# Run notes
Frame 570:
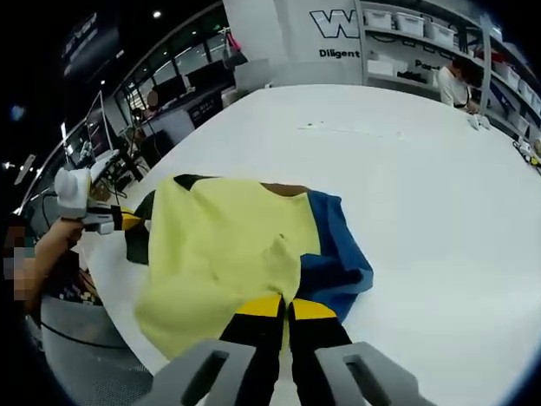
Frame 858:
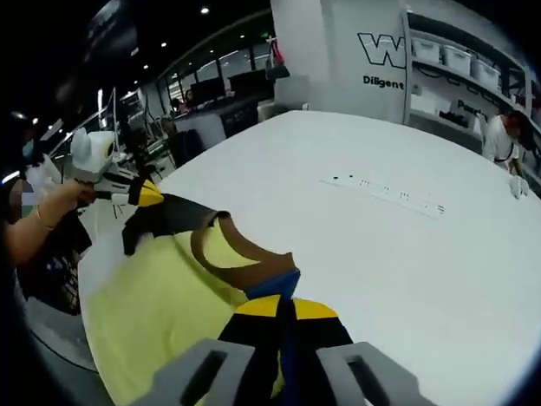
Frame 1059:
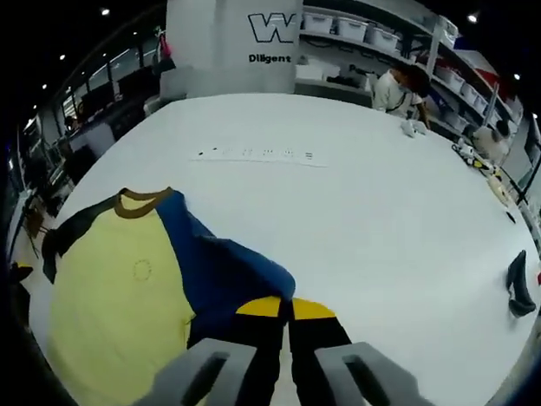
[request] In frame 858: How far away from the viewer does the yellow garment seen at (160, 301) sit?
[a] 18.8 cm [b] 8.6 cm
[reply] a
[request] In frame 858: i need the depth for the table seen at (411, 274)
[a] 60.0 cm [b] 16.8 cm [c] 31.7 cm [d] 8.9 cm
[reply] b
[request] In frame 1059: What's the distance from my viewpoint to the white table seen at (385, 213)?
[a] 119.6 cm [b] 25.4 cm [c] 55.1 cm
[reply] b
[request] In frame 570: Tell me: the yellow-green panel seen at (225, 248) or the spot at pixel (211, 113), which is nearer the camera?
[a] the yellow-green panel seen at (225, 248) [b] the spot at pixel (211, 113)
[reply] a
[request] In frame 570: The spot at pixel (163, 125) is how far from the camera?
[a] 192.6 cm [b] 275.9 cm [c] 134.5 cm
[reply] a
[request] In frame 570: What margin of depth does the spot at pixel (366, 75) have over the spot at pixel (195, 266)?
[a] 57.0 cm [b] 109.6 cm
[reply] b
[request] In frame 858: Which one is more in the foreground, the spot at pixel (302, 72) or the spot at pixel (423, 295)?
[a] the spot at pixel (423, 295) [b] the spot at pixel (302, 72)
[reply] a
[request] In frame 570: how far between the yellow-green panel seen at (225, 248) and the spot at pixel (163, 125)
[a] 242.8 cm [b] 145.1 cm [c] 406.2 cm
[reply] a
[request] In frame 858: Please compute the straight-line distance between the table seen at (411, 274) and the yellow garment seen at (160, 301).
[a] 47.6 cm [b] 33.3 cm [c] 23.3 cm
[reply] b
